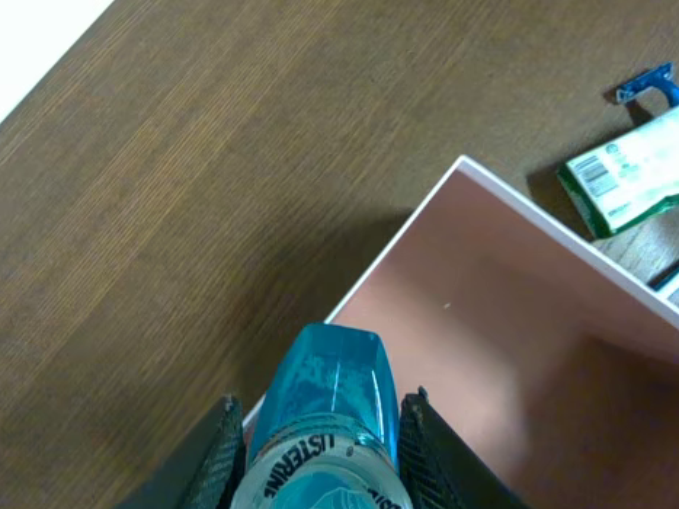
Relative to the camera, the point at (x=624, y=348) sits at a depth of 28.8 centimetres.
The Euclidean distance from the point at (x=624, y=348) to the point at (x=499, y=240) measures 10.3 centimetres.
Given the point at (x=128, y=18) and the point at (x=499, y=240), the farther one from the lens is the point at (x=128, y=18).
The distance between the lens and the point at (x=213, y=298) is 31.4 centimetres.
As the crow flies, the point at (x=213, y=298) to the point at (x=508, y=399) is 20.2 centimetres.
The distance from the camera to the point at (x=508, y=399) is 30.2 centimetres.
